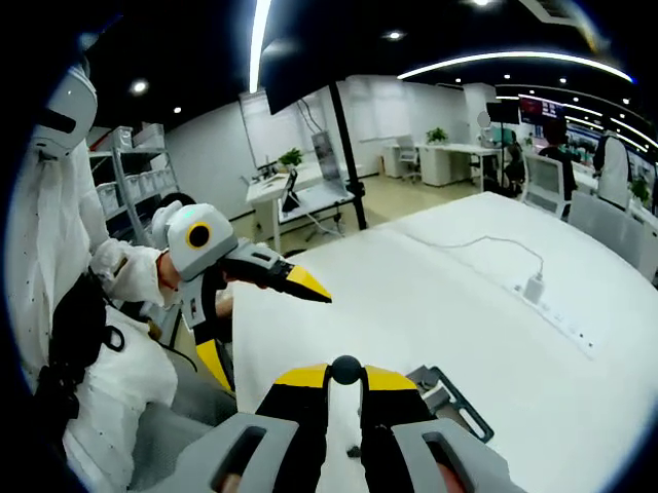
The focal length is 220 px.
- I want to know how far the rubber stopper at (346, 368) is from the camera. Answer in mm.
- around 108 mm
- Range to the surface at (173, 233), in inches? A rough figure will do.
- around 6 in
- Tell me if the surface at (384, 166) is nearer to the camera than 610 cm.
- yes
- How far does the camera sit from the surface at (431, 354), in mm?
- around 309 mm
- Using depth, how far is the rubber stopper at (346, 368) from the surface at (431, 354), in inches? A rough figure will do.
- around 10 in
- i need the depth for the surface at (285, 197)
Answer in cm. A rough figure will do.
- around 75 cm
